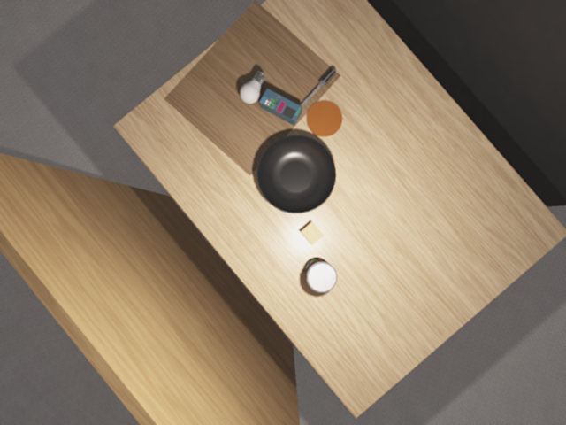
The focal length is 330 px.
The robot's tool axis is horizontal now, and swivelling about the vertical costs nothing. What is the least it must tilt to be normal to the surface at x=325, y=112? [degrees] 90
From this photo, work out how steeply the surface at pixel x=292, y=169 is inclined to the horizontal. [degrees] 0
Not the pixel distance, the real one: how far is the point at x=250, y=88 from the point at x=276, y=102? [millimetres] 69
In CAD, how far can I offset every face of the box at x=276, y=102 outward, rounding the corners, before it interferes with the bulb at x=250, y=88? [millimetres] 12
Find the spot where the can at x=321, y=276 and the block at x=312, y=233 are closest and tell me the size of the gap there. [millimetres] 32
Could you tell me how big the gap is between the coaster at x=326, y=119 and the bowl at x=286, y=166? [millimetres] 40
